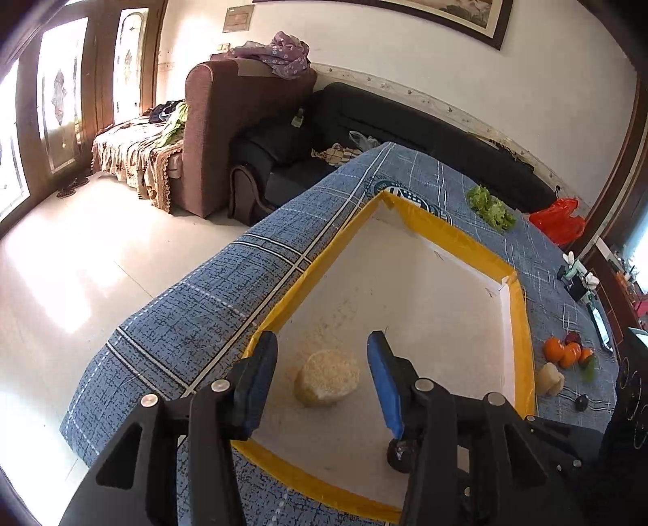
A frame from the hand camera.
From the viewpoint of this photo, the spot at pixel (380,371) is 96 millimetres away.
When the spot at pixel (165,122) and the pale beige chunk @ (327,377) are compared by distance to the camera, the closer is the pale beige chunk @ (327,377).
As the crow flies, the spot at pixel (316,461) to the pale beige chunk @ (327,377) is 59 millimetres.
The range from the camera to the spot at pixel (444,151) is 1238 millimetres.
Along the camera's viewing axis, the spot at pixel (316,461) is 124 millimetres out.
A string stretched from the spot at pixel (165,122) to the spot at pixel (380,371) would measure 2266 millimetres.
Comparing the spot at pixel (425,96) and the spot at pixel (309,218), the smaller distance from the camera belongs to the spot at pixel (309,218).
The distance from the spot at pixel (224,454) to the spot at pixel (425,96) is 1856 millimetres.
